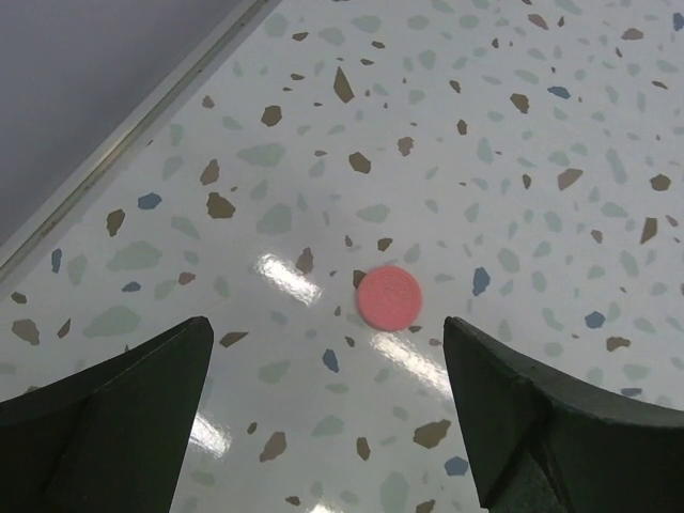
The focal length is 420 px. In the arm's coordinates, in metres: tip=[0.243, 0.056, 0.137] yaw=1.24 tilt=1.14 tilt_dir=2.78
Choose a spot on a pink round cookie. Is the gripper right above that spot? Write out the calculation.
Pink round cookie: pixel (389, 296)
Where the gripper would land: (317, 355)
Offset right in the image ≈ 0.048 m
Offset up in the image ≈ 0.040 m
Image right, in the arm's axes = (cos(yaw), sin(yaw)) = (cos(1.24), sin(1.24)) = (0.325, 0.946)
Image up, in the arm's axes = (-sin(yaw), cos(yaw)) = (-0.946, 0.325)
Move = offset right × image right + offset up × image up = 0.048 × (0.325, 0.946) + 0.040 × (-0.946, 0.325) = (-0.022, 0.058) m
Target = tip + move = (0.243, 0.056) + (-0.022, 0.058) = (0.221, 0.114) m
Distance to move = √((-0.022)² + 0.058²) = 0.062 m
Lined up (within 0.02 m)? 0.062 ≥ 0.02, so no
